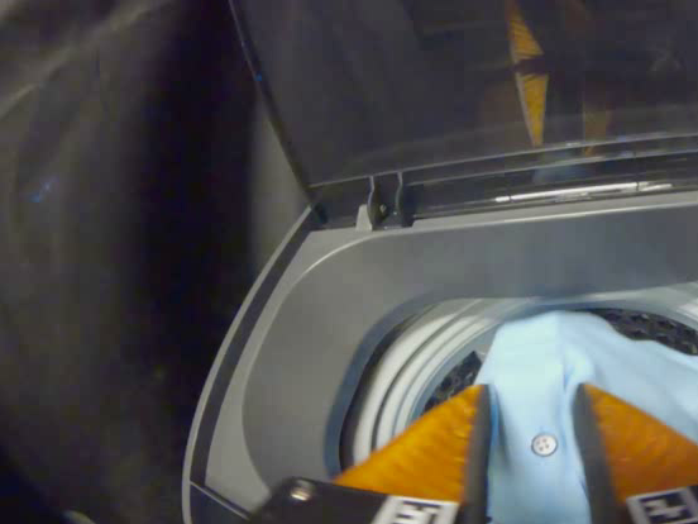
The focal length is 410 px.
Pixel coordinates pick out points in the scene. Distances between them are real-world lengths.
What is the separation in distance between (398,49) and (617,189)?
0.157 metres

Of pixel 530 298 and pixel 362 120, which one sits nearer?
pixel 530 298

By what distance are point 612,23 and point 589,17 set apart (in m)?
0.012

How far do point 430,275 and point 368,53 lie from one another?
0.154 meters

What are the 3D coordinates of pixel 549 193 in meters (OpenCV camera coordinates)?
(0.115, -0.046, 0.216)

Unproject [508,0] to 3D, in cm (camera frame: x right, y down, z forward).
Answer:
(6.5, -15.2, 15.9)

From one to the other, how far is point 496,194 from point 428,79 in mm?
91

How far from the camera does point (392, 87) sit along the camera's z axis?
23.0 centimetres

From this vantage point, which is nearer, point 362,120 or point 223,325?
point 362,120

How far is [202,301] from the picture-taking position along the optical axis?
336mm

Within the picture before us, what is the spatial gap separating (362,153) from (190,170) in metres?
0.149

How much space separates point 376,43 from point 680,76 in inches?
6.81

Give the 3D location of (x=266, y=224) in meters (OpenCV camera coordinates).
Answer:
(-0.080, -0.037, 0.384)

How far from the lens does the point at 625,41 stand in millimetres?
142

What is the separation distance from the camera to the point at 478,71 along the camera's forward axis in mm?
197

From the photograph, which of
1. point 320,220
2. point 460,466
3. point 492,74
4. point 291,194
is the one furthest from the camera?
point 291,194

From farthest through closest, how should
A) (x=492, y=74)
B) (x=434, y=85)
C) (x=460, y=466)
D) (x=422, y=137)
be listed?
(x=422, y=137)
(x=434, y=85)
(x=492, y=74)
(x=460, y=466)

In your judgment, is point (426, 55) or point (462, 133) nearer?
point (426, 55)

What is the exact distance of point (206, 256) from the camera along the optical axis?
34.0cm

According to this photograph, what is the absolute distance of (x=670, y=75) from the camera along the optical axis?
0.464ft

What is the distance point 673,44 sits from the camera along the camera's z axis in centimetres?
12.9

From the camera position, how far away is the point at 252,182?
0.370m

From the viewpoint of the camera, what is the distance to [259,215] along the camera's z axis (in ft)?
1.242
